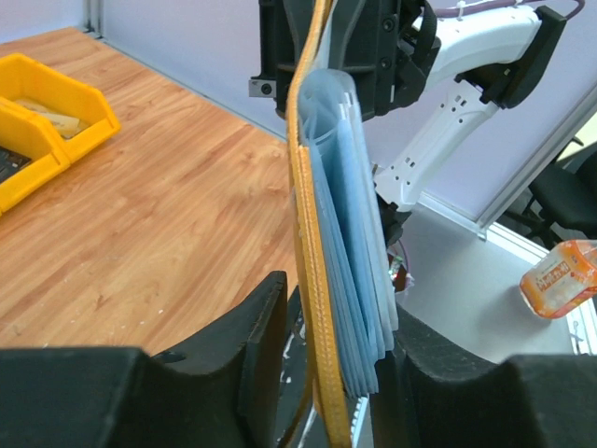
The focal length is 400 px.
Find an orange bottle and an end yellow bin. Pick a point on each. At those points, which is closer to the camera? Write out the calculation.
Orange bottle: at (570, 275), depth ≈ 72.4 cm
End yellow bin: at (15, 78), depth ≈ 63.0 cm
Comparison: 63.0 < 72.4
Closer: end yellow bin
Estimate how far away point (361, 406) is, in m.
0.531
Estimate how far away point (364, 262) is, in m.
0.088
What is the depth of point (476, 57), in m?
0.408
